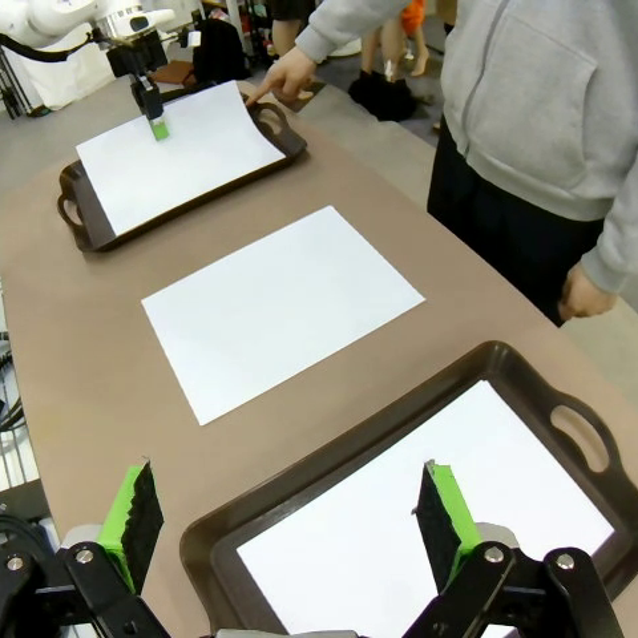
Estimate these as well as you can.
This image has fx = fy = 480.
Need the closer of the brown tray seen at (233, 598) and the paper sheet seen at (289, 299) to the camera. brown tray
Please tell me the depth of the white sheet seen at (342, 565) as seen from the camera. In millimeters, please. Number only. 393
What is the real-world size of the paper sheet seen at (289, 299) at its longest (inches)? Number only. 11.6
